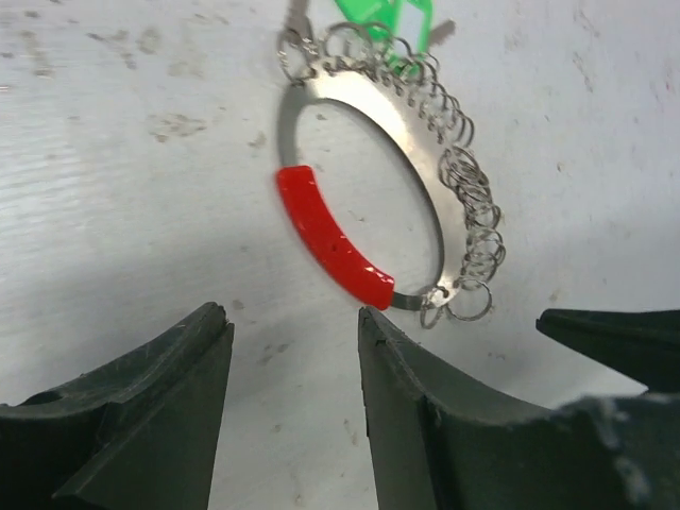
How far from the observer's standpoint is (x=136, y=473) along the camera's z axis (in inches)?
2.75

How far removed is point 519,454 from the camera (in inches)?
1.68

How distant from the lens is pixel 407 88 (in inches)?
9.14

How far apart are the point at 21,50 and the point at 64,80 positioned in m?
0.015

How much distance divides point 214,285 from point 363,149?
0.095 m

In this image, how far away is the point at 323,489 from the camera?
0.682 feet

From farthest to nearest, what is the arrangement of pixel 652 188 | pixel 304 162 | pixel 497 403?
pixel 652 188, pixel 304 162, pixel 497 403

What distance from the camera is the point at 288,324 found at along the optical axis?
0.651ft

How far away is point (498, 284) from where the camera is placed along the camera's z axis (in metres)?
0.268

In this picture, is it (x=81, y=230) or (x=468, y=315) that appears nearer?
(x=81, y=230)

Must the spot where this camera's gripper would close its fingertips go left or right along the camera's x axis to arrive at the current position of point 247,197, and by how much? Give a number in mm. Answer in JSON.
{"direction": "left", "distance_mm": 23}

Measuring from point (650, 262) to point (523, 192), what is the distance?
148 mm

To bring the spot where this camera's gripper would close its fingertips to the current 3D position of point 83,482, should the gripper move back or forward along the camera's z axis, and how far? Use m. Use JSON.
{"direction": "back", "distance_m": 0.093}

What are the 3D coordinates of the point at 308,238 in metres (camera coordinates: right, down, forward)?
(-0.014, -0.007, 0.200)

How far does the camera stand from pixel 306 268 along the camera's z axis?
20.3 cm

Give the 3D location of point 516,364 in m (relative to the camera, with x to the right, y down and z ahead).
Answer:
(0.104, 0.065, 0.277)

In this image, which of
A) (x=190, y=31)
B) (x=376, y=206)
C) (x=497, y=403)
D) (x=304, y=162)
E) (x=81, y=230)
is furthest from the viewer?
(x=376, y=206)

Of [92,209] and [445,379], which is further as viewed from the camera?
[92,209]

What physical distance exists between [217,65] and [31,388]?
0.138m

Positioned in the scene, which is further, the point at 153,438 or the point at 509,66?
the point at 509,66

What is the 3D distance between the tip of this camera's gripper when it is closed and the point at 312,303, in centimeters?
5.7

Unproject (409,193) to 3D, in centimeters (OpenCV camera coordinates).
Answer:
(3.4, -3.1, 23.4)

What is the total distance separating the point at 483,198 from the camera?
10.23 inches

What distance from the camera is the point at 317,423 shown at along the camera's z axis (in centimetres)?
20.6

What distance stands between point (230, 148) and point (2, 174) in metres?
0.080

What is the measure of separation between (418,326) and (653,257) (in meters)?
0.229

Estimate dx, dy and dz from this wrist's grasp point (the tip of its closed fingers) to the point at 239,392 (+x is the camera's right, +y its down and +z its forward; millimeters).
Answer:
(-26, 38, 38)
